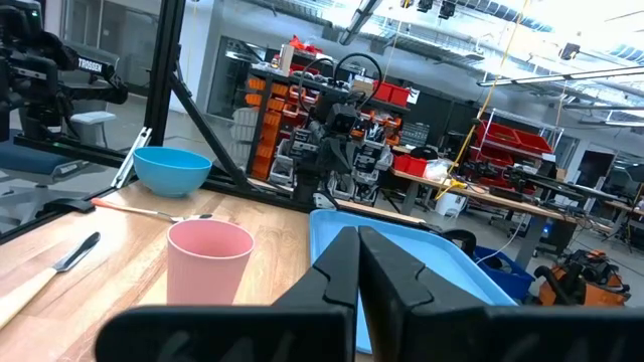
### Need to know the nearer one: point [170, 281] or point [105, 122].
Point [170, 281]

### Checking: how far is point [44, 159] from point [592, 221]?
3.90 m

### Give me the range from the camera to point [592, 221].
2.78 m

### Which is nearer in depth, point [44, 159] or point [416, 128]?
Point [44, 159]

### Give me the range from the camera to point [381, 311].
0.08 m

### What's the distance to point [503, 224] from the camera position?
5.15 m

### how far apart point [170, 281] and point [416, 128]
4.92 m

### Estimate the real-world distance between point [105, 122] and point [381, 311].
2.25 m

